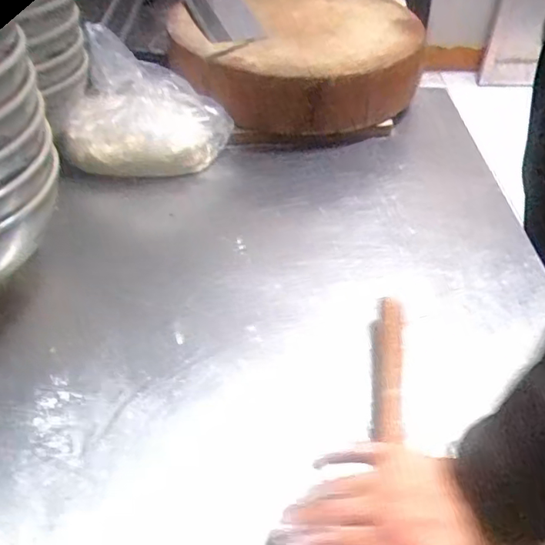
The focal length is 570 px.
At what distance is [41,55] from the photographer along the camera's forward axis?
2.225ft

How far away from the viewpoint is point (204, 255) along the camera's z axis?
0.669m

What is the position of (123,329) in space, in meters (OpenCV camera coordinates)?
(-0.151, 0.058, 0.579)

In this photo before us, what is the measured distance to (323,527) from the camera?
0.407m

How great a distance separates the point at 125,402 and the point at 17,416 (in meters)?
0.093

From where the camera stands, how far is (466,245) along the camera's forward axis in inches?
27.19

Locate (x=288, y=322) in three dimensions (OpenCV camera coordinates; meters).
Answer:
(0.016, 0.052, 0.595)

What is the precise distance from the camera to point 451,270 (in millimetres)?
652

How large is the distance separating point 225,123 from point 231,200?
12.7 centimetres

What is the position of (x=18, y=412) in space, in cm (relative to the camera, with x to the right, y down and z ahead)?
(-22.5, 12.4, 50.6)

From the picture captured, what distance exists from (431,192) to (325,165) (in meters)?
0.152

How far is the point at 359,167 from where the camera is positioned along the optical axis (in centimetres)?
81.6

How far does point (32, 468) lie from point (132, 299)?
0.200 meters

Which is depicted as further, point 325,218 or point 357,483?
point 325,218

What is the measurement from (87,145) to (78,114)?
41mm

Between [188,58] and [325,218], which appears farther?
[188,58]

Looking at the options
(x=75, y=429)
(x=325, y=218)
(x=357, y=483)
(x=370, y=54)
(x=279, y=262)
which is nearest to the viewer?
(x=357, y=483)

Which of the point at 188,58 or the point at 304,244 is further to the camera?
the point at 188,58

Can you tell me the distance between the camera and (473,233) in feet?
2.336

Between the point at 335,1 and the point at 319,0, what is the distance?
27 mm

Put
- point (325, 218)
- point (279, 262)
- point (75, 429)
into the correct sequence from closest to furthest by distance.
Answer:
point (75, 429)
point (279, 262)
point (325, 218)

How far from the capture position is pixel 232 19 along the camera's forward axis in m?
0.887

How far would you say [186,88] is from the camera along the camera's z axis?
2.623ft
